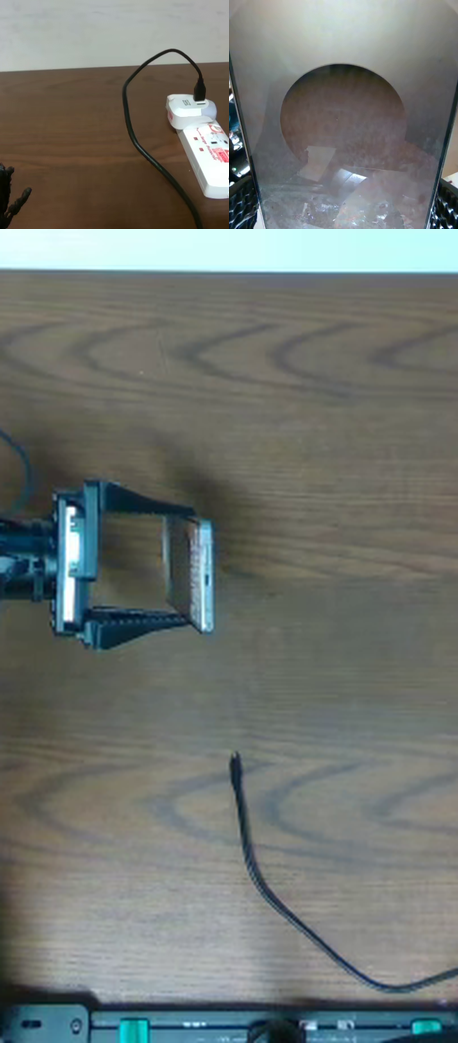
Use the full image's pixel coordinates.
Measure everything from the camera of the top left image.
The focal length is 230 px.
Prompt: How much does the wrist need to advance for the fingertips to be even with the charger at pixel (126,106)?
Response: 32.8 centimetres

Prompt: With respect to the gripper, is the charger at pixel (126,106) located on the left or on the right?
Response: right

